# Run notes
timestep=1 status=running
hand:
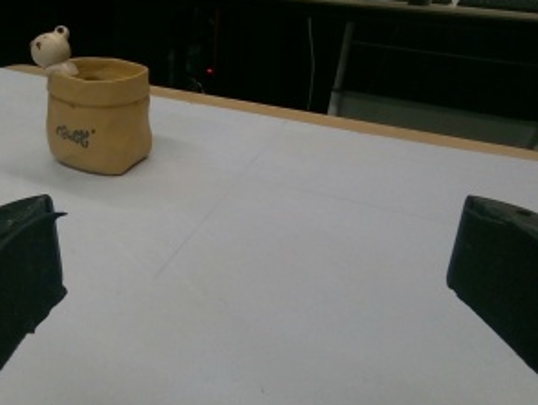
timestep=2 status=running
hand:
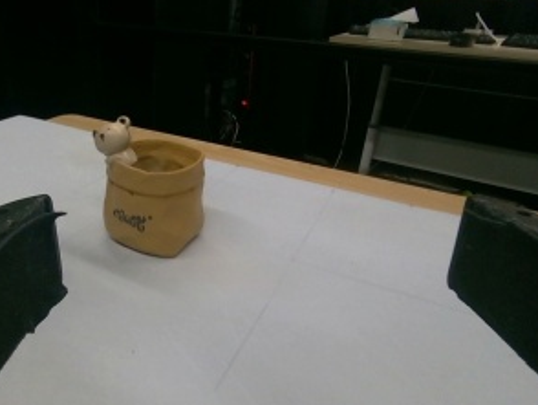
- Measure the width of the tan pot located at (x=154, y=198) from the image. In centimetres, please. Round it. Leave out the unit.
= 8
